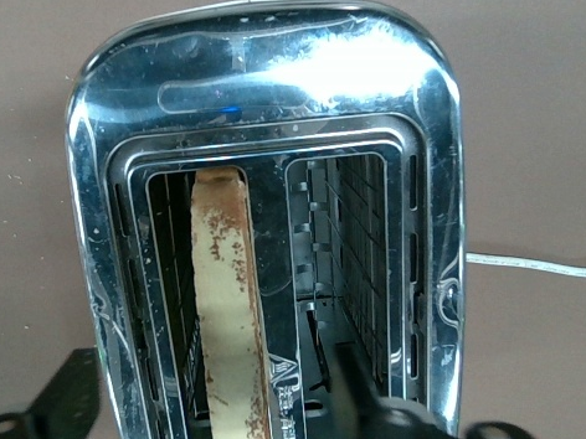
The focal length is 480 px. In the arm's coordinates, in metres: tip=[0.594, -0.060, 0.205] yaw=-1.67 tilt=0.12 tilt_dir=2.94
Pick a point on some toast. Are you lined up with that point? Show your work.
Toast: pixel (225, 310)
Where the gripper would land: (216, 347)
Offset right in the image ~ 0.004 m
Offset up in the image ~ 0.014 m
Image right, in the arm's axes = (cos(yaw), sin(yaw)) = (cos(-1.67), sin(-1.67)) = (-0.099, -0.995)
Image up, in the arm's axes = (-sin(yaw), cos(yaw)) = (0.995, -0.099)
Move = offset right * image right + offset up * image up = 0.004 * (-0.099, -0.995) + 0.014 * (0.995, -0.099) = (0.014, -0.005) m
Goal = tip + move = (0.594, -0.060) + (0.014, -0.005) = (0.608, -0.065) m
Distance to move = sqrt(0.014**2 + (-0.005)**2) = 0.015 m
Lined up (within 0.02 m)? 0.015 < 0.02, so yes
